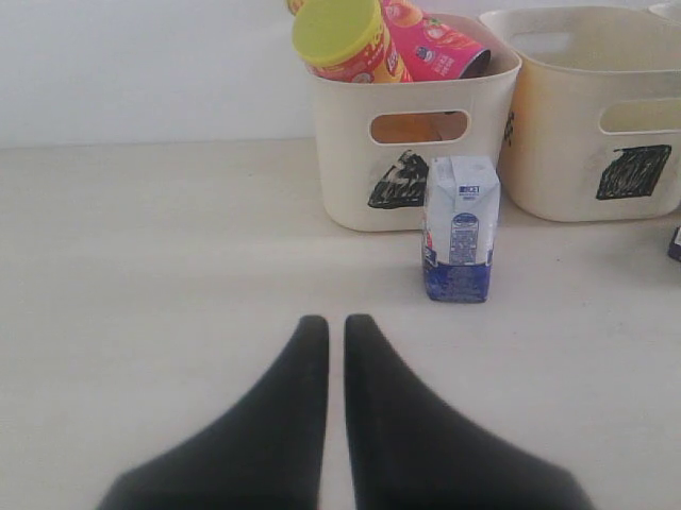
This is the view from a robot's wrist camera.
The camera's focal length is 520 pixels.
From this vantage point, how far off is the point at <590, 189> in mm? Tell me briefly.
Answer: Maybe 456 mm.
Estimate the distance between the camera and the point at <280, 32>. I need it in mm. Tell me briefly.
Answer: Approximately 614 mm.
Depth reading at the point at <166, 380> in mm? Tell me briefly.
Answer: Estimated at 349 mm.
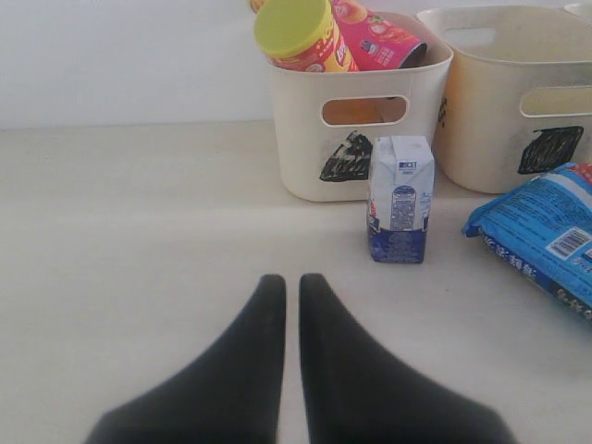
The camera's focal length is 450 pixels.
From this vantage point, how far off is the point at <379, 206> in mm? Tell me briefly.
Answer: Maybe 371 mm.
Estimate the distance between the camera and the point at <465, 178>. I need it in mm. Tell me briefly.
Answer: Approximately 488 mm.
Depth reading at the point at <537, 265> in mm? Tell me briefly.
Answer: Estimated at 311 mm.
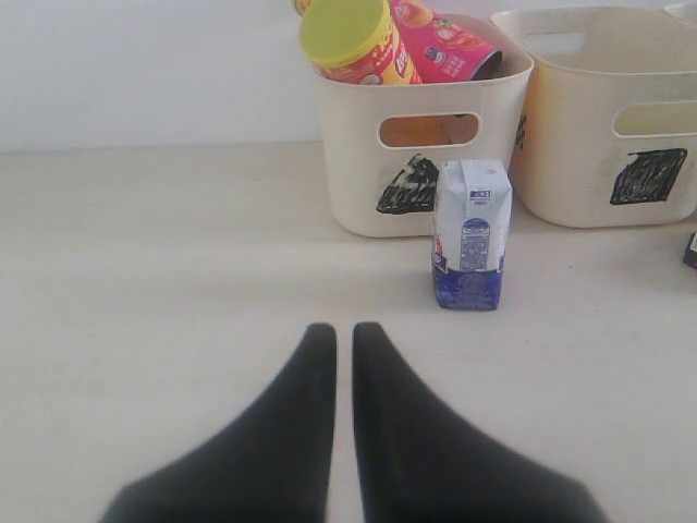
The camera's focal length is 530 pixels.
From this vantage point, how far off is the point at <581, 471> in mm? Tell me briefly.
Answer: Maybe 290 mm.
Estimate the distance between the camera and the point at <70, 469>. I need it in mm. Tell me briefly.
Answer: Approximately 305 mm.
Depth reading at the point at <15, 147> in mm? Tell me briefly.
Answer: Estimated at 697 mm.
